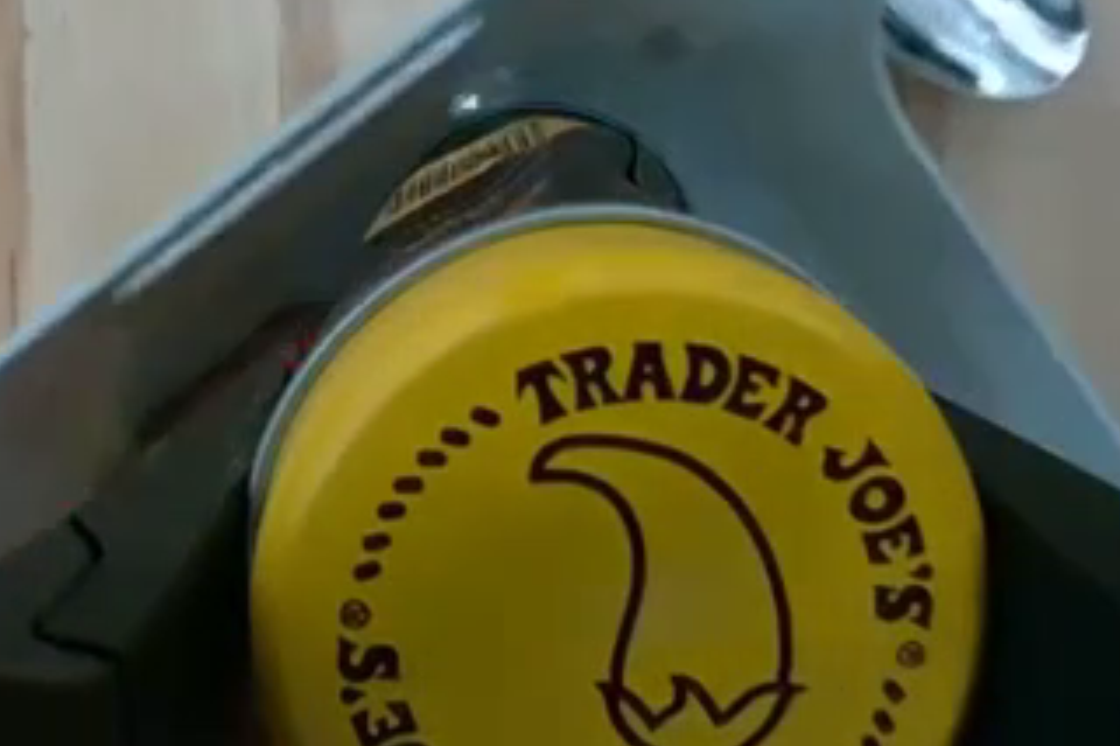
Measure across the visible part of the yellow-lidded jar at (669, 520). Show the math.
Actual size ≈ 4.7 cm
Edge pixels: (253, 520), (981, 520)
Size in the image = 981 − 253 = 728 px
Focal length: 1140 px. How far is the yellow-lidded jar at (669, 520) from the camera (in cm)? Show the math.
Distance = focal length × actual size / size in the image = 1140 × 4.7 / 728 = 7.4 cm
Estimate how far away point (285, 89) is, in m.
0.20
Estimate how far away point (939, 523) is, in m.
0.07
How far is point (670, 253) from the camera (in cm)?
7.0
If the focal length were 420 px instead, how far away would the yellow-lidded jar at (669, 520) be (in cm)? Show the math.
Distance = focal length × actual size / size in the image = 420 × 4.7 / 728 = 2.7 cm
